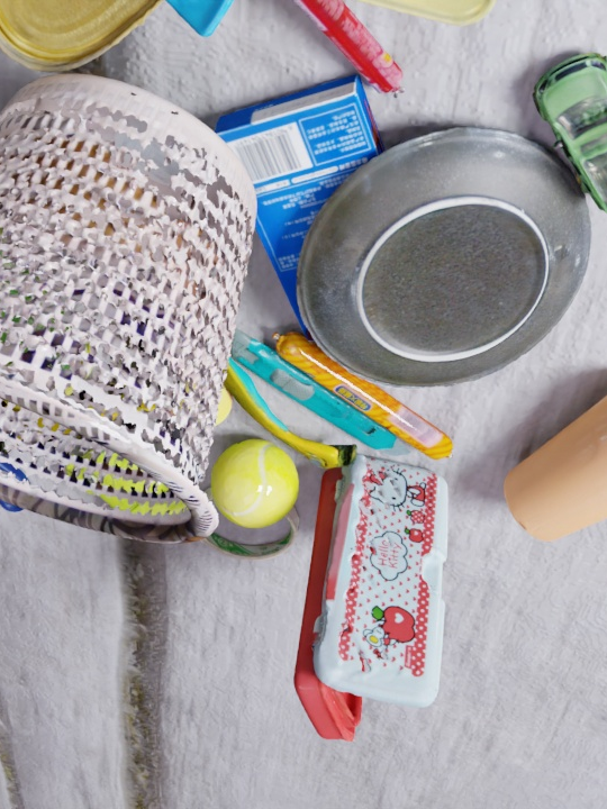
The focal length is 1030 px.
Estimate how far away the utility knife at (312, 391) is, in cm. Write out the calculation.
Edges: (232, 342), (396, 445)
True size parallel to the image plane ~ 13.6 cm
Size in the image = sqrt((396 - 232)**2 + (445 - 342)**2) = 194 px
Distance from the camera = focal length * true size / size in the image = 1030 * 13.6 / 194 = 72.2 cm
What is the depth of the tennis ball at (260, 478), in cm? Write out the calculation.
Edges: (255, 438), (255, 529)
True size parallel to the image plane ~ 6.7 cm
Size in the image = 529 - 438 = 91 px
Distance from the camera = focal length * true size / size in the image = 1030 * 6.7 / 91 = 75.8 cm
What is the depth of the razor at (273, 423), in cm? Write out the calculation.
Edges: (225, 378), (348, 464)
True size parallel to the image plane ~ 10.5 cm
Size in the image = sqrt((348 - 225)**2 + (464 - 378)**2) = 150 px
Distance from the camera = focal length * true size / size in the image = 1030 * 10.5 / 150 = 72.1 cm
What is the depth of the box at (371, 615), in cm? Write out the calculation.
Edges: (382, 457), (346, 741)
True size parallel to the image plane ~ 19.7 cm
Size in the image = sqrt((382 - 346)**2 + (741 - 457)**2) = 286 px
Distance from the camera = focal length * true size / size in the image = 1030 * 19.7 / 286 = 70.9 cm
